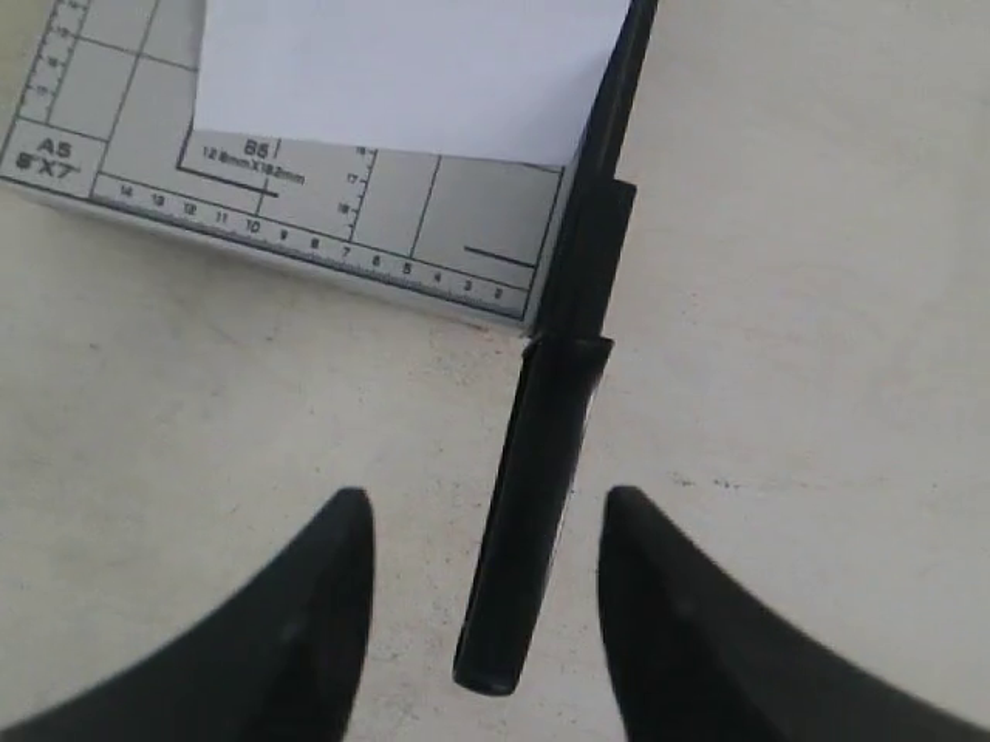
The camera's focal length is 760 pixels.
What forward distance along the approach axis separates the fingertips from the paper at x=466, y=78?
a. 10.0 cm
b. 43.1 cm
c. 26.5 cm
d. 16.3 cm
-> d. 16.3 cm
